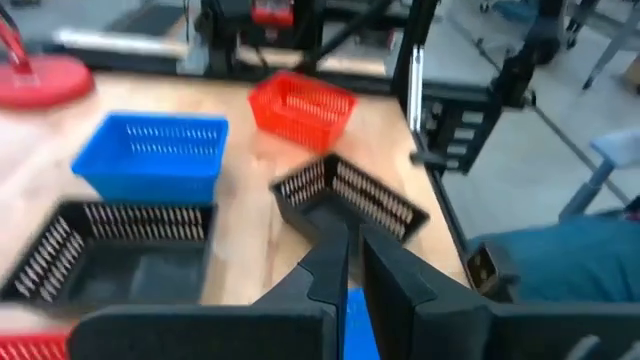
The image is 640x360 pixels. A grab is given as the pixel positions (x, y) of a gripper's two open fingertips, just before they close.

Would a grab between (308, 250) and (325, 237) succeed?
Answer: Yes

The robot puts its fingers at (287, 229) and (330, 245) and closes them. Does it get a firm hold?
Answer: No

